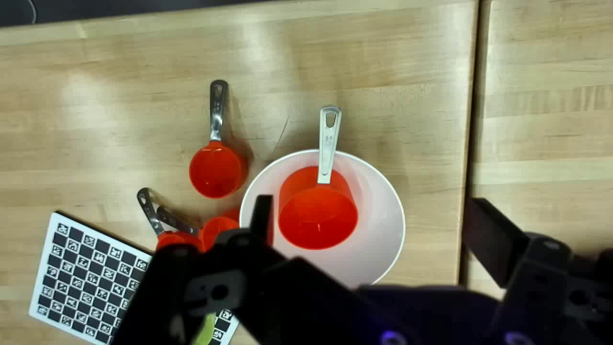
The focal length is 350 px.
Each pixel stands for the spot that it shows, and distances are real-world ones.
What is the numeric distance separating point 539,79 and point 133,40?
17.77 inches

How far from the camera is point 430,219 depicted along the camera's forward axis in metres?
0.44

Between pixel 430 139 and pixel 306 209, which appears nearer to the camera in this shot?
pixel 430 139

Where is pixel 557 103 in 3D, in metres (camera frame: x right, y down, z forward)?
(0.270, -0.075, 0.380)

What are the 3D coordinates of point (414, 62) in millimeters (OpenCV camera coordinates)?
(117, -121, 382)

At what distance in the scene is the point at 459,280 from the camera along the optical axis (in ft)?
1.56

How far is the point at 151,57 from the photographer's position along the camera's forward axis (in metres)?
0.41

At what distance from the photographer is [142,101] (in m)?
0.42

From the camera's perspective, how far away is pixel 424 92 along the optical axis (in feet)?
1.28

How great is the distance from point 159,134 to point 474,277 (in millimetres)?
442

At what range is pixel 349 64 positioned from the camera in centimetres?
38.9

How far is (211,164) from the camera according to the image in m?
0.41

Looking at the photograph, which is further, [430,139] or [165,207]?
[165,207]

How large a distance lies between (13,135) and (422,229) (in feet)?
1.78

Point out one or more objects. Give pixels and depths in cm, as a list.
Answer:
- larger red cup (318, 216): 43.7 cm
- checkered board (90, 282): 51.3 cm
- white bowl (378, 229): 40.5 cm

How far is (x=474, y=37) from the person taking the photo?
370 mm

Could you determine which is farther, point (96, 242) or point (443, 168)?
point (96, 242)

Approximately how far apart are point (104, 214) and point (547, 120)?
56.2 cm
